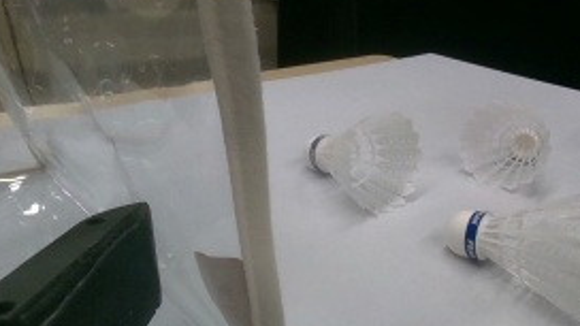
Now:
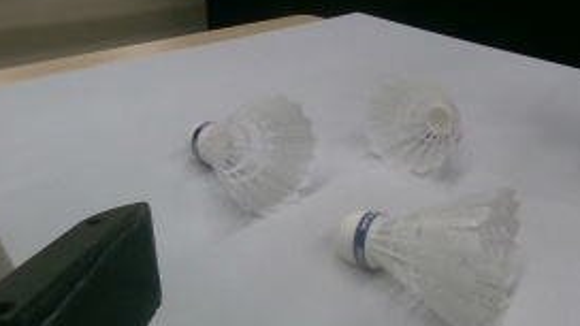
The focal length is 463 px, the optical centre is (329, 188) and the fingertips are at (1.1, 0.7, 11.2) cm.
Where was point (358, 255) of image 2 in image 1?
[469, 247]
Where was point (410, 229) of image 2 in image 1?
[520, 223]
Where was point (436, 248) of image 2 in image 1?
[545, 240]
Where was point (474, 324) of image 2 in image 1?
out of view
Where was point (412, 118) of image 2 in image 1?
[499, 142]
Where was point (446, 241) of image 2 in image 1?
[556, 234]
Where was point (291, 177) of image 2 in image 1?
[396, 185]
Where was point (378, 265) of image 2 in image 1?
[486, 257]
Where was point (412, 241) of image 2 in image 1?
[522, 234]
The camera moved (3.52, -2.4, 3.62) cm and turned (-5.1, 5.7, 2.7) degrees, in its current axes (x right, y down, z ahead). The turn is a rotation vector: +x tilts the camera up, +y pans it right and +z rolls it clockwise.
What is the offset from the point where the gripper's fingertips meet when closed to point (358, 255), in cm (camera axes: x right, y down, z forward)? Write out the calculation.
Same point in image 1: (469, 247)
Lens distortion: small
Without the rotation = (469, 247) rotated by (5.1, -5.7, -2.7) degrees = (421, 199)
Parallax in x = 421 − 358 = 63 px
Pixels from centre = 421 − 329 = 92 px
Depth = (focal length × move right − pixels from centre × move ahead) ÷ parallax = (463 × 3.52 − 92 × 3.62) ÷ 63 = (1629.76 − 333.04) ÷ 63 = 1296.72 ÷ 63 = 20.6 cm
Right of the camera = (x − centre x) × depth ÷ focal length = (358 − 329) × 20.6 ÷ 463 = 1.3 cm
Down from the camera = (y − centre y) × depth ÷ focal length = (255 − 188) × 20.6 ÷ 463 = 3.0 cm
From the fingertips = (right, down, depth) − fingertips = (1.3, 3.0, 20.6) − (1.1, 0.7, 11.2) = (0.2, 2.3, 9.4) cm
Would closing now pinch that exact spot? no
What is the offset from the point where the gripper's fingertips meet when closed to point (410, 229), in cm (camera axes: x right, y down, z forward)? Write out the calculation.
Same point in image 1: (520, 223)
Lens distortion: small
Without the rotation = (520, 223) rotated by (5.1, -5.7, -2.7) degrees = (468, 174)
Parallax in x = 468 − 410 = 58 px
Pixels from centre = 468 − 329 = 139 px
Depth = (focal length × move right − pixels from centre × move ahead) ÷ parallax = (463 × 3.52 − 139 × 3.62) ÷ 58 = (1629.76 − 503.18) ÷ 58 = 1126.58 ÷ 58 = 19.4 cm
Right of the camera = (x − centre x) × depth ÷ focal length = (410 − 329) × 19.4 ÷ 463 = 3.4 cm
Down from the camera = (y − centre y) × depth ÷ focal length = (229 − 188) × 19.4 ÷ 463 = 1.7 cm
From the fingertips = (right, down, depth) − fingertips = (3.4, 1.7, 19.4) − (1.1, 0.7, 11.2) = (2.3, 1.0, 8.2) cm
Would closing now pinch that exact spot? no
